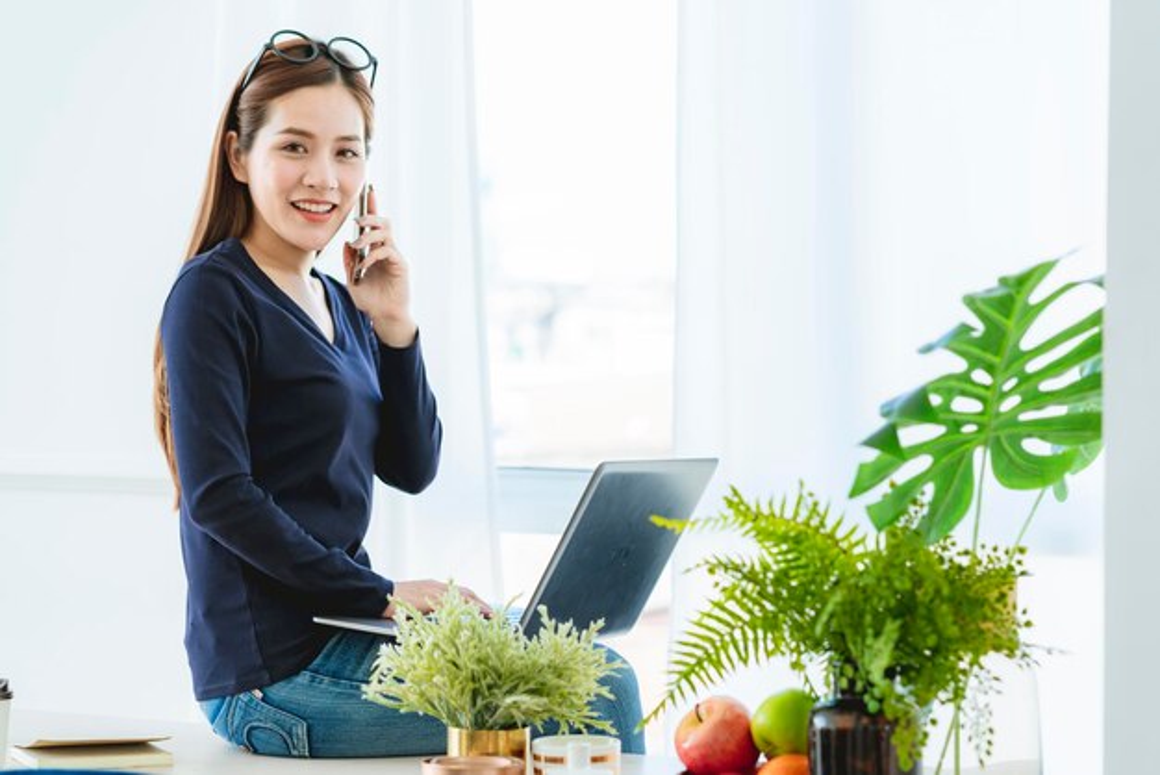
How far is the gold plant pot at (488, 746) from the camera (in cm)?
232.7
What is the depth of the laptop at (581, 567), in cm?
260.5
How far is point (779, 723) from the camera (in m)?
2.254
